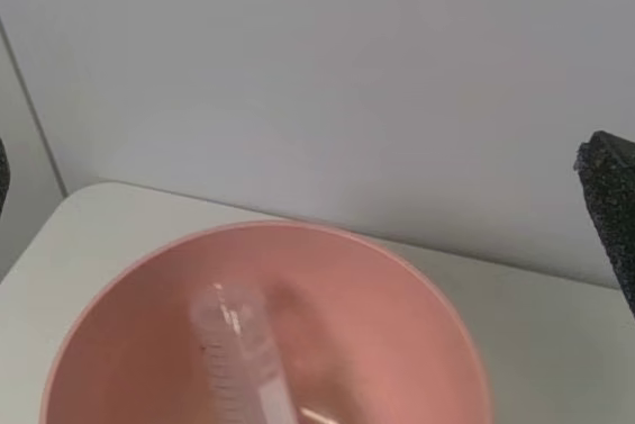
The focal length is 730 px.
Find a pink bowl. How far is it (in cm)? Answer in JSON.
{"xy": [380, 358], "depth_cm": 29.3}
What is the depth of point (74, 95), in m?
0.385
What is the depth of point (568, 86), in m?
0.281
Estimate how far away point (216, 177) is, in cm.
39.5
